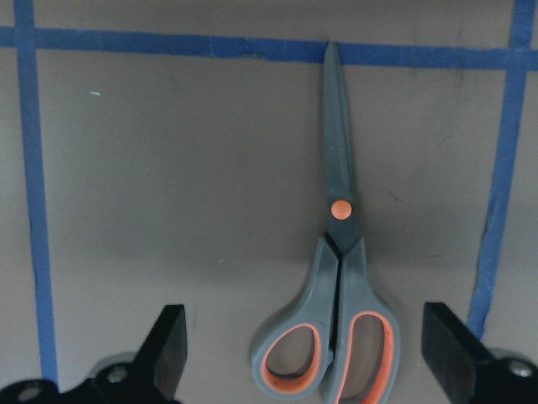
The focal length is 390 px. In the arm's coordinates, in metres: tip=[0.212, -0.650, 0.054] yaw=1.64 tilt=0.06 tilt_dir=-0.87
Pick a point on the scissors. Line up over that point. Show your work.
Scissors: pixel (337, 298)
Spot straight below the gripper: (299, 302)
Offset right in the image ≈ 0.020 m
Offset up in the image ≈ 0.001 m
Image right, in the arm's axes = (cos(yaw), sin(yaw)) = (cos(1.64), sin(1.64)) = (-0.069, 0.998)
Image up, in the arm's axes = (-sin(yaw), cos(yaw)) = (-0.998, -0.069)
Move = offset right * image right + offset up * image up = 0.020 * (-0.069, 0.998) + 0.001 * (-0.998, -0.069) = (-0.002, 0.020) m
New position = tip + move = (0.212, -0.650) + (-0.002, 0.020) = (0.210, -0.630) m
Distance to move = sqrt((-0.002)^2 + 0.020^2) = 0.02010 m
Lined up before moving (within 0.02 m)? 0.02010 >= 0.02, so no
